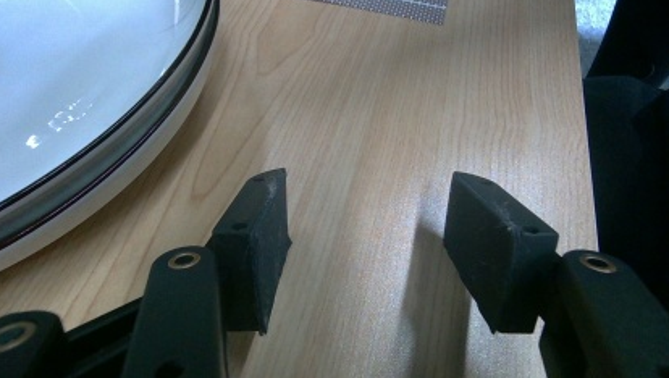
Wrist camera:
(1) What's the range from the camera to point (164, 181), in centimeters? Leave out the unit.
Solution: 11.6
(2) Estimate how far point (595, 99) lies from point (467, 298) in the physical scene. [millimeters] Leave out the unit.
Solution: 207
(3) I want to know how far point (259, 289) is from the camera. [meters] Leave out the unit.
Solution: 0.070
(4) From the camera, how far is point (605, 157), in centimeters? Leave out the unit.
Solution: 20.2
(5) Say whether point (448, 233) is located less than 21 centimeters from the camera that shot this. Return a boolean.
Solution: True
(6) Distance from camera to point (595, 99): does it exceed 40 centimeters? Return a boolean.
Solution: False
